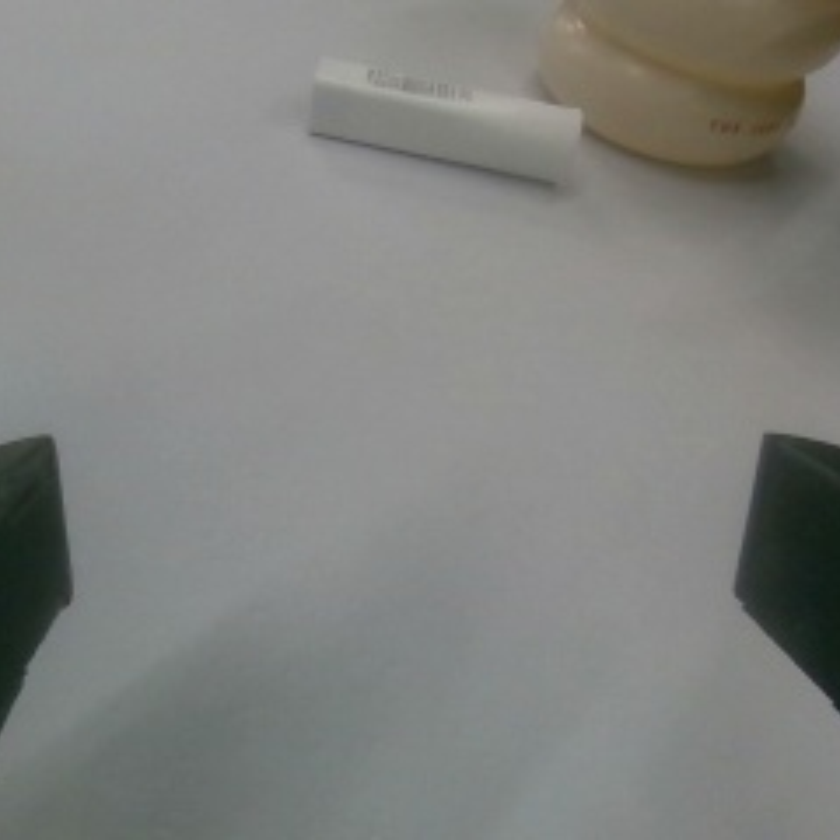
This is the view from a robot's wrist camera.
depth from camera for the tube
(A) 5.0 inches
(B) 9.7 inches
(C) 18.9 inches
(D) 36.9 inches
(B) 9.7 inches
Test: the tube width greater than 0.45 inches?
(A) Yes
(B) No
(A) Yes
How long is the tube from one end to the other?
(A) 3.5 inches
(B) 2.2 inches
(A) 3.5 inches
